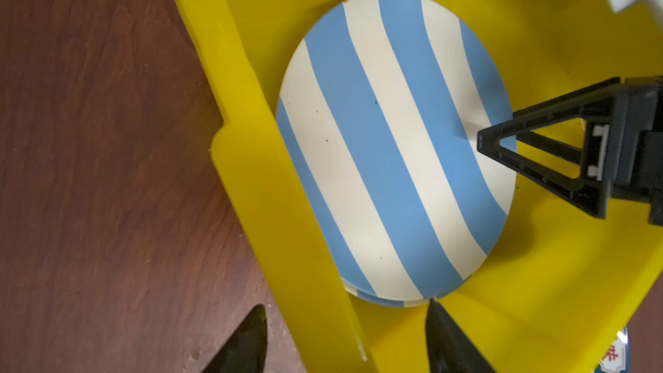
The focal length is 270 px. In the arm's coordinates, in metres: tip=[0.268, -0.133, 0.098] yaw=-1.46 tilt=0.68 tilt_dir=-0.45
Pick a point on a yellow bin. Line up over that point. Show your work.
Yellow bin: pixel (240, 168)
Going straight down, the gripper lands at: (346, 317)
Gap right in the picture ≈ -0.036 m
Gap up in the picture ≈ 0.047 m
Picture right, in the arm's axes = (cos(yaw), sin(yaw)) = (cos(-1.46), sin(-1.46)) = (0.111, -0.994)
Picture up, in the arm's axes = (-sin(yaw), cos(yaw)) = (0.994, 0.111)
Move = gap right × picture right + gap up × picture up = -0.036 × (0.111, -0.994) + 0.047 × (0.994, 0.111) = (0.043, 0.041) m
Goal = tip + move = (0.268, -0.133) + (0.043, 0.041) = (0.311, -0.092) m
Distance to move = √(0.043² + 0.041²) = 0.059 m
Lined up already (within 0.02 m)? 0.059 ≥ 0.02, so no
